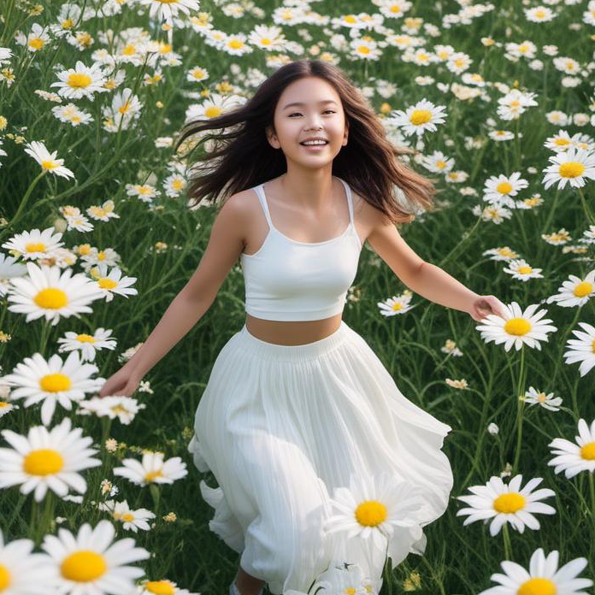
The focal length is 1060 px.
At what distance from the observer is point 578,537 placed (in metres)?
2.60

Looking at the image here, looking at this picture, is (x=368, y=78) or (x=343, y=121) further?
(x=368, y=78)

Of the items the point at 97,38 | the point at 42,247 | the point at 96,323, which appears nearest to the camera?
the point at 42,247

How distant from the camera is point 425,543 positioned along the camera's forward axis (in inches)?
102

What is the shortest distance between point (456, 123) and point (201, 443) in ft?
7.62

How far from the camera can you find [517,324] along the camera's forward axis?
249 cm

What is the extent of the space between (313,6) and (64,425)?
4.43 m

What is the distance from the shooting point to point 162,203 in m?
3.65

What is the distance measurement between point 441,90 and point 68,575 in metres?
3.39

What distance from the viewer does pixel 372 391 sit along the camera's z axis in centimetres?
270

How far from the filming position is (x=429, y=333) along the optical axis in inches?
132

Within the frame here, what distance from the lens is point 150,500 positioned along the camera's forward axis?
2.95m

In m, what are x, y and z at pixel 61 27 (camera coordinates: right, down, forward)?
(-0.86, -0.98, 3.86)

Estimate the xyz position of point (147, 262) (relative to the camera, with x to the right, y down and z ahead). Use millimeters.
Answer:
(-505, -121, 3596)

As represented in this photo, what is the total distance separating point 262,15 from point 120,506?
3369mm

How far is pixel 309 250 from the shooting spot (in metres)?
2.57

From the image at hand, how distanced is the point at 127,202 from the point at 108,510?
1527 mm

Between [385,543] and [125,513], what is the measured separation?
23.3 inches

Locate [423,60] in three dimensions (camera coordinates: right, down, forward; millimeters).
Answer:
(561, -1056, 4652)

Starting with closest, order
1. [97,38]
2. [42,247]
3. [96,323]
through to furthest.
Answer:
1. [42,247]
2. [96,323]
3. [97,38]

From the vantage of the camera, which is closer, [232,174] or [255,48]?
[232,174]

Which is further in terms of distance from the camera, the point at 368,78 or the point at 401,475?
the point at 368,78

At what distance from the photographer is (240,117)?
2754 mm
